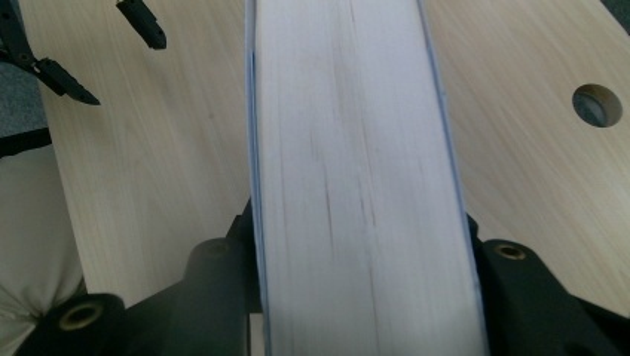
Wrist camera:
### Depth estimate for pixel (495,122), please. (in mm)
321 mm

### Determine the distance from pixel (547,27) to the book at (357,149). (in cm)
40.5 cm

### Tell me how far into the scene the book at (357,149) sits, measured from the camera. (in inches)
2.9 in

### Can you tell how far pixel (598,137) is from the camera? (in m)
0.318 m

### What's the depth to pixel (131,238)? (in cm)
28.7 cm

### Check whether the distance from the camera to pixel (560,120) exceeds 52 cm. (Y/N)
N

